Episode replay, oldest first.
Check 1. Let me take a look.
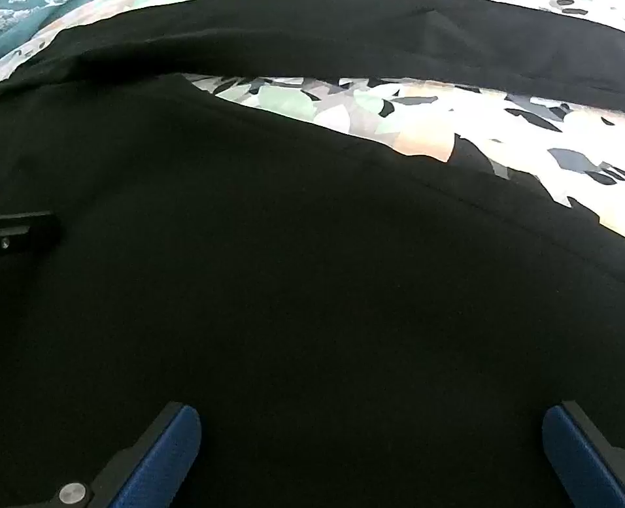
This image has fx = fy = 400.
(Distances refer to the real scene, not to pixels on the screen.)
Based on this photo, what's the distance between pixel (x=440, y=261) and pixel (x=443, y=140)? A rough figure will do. 7 centimetres
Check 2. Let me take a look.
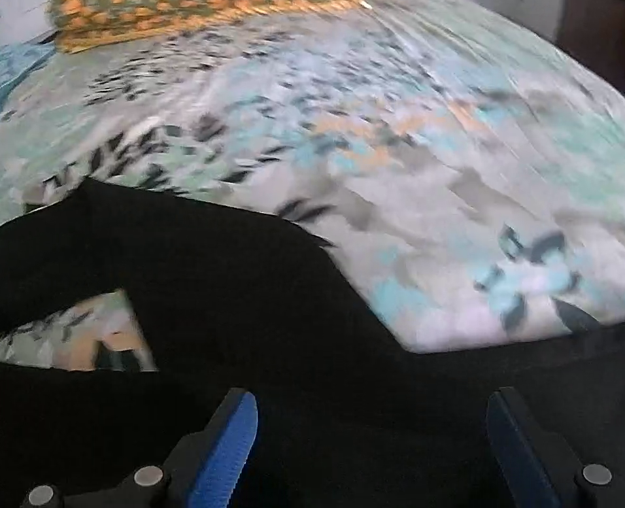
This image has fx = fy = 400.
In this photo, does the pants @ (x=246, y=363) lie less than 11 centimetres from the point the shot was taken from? No
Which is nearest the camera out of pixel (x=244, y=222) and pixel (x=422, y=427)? Pixel (x=422, y=427)
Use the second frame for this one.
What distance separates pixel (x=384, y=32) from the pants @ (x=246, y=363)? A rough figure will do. 73 centimetres
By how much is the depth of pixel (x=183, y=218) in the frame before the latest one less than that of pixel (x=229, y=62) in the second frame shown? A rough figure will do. 53 centimetres
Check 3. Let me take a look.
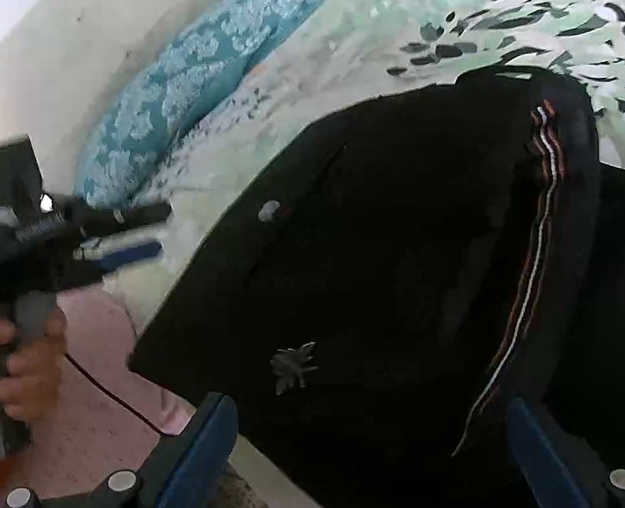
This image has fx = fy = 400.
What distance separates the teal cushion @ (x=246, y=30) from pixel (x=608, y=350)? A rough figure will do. 84 centimetres
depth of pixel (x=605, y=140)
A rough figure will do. 17 centimetres
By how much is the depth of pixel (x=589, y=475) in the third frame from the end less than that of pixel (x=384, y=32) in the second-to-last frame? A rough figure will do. 66 centimetres
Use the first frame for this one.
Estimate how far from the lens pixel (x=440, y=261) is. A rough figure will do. 12 centimetres
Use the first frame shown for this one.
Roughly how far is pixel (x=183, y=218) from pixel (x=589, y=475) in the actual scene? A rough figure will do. 15 centimetres
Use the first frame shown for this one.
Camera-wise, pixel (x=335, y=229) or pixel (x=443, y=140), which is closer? Pixel (x=335, y=229)
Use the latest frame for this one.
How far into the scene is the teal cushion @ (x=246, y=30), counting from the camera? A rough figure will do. 74 centimetres
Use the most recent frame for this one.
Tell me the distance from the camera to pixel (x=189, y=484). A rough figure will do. 8 centimetres
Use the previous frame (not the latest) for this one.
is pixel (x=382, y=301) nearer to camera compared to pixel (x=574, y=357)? No
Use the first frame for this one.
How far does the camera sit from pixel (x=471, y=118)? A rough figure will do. 18 centimetres
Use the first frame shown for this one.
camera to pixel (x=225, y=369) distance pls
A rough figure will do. 11 centimetres
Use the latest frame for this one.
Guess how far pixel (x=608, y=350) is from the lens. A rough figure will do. 12 centimetres
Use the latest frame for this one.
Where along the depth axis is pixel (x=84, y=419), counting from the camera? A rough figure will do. 33 centimetres
